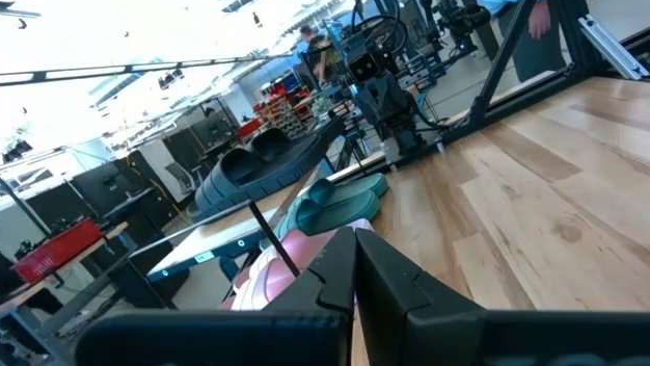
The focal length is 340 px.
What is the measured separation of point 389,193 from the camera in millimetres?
638

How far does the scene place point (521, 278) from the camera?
313mm

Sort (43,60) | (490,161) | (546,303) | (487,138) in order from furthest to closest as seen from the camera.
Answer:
(43,60) > (487,138) > (490,161) > (546,303)

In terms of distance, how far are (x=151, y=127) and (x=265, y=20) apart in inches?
80.30

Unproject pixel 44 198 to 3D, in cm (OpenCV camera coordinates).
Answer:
(-282.6, 15.2, 337.0)

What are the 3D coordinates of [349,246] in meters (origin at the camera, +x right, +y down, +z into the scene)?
(0.006, 0.017, 0.088)

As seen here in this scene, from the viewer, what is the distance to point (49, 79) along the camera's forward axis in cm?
356.9

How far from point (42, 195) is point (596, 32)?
4.345 meters

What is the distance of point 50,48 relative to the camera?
345.4 centimetres

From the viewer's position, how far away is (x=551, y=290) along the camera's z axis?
0.285 meters

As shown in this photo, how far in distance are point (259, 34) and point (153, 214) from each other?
103.13 inches

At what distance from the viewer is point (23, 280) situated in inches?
103.83

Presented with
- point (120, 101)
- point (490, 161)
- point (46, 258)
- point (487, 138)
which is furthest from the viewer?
point (120, 101)

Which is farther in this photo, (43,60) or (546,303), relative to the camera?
(43,60)

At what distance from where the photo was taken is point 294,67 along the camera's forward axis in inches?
173.33

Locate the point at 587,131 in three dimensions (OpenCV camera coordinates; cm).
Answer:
(37.9, -7.4, 47.8)

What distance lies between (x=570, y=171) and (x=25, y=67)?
4.564 m

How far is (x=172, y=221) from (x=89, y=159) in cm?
118.4

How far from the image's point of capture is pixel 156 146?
171.33 inches

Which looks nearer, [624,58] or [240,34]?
[624,58]

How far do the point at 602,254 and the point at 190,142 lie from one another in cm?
478.1

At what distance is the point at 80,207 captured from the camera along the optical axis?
3.587 metres

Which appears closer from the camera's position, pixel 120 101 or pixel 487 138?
pixel 487 138
